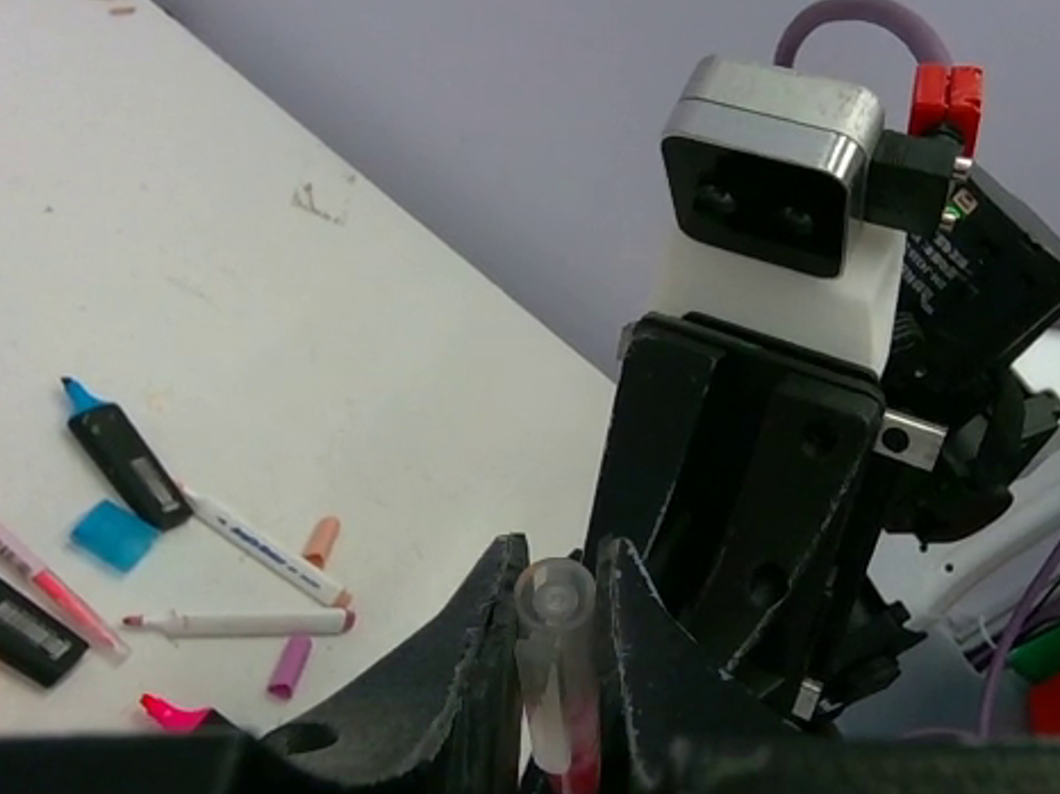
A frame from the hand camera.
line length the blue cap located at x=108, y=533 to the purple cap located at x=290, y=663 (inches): 4.2
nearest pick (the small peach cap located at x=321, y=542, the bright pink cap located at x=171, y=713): bright pink cap
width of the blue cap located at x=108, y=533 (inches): 1.3
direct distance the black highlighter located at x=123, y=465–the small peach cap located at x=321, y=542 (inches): 4.3
